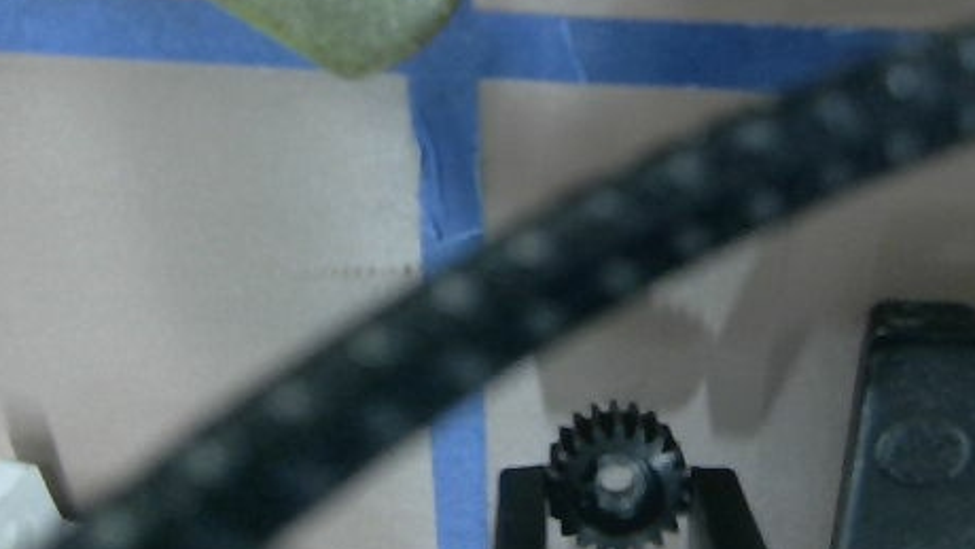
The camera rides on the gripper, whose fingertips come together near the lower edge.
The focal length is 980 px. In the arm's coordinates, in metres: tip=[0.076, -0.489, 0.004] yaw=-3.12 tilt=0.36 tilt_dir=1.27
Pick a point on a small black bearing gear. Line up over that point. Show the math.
Small black bearing gear: at (617, 465)
Going straight down, the gripper lands at: (616, 528)
Error right in the picture ≈ 0.000 m
Error up in the picture ≈ 0.016 m
Picture right, in the arm's axes = (cos(yaw), sin(yaw)) = (cos(-3.12), sin(-3.12)) = (-1.000, -0.022)
Picture up, in the arm's axes = (-sin(yaw), cos(yaw)) = (0.022, -1.000)
Move = error right × picture right + error up × picture up = 0.000 × (-1.000, -0.022) + 0.016 × (0.022, -1.000) = (0.000, -0.016) m
Goal = tip + move = (0.076, -0.489) + (0.000, -0.016) = (0.076, -0.505) m
Length of the move = √(0.000² + (-0.016)²) = 0.016 m
Lined up before moving (within 0.02 m)? 0.016 < 0.02, so yes
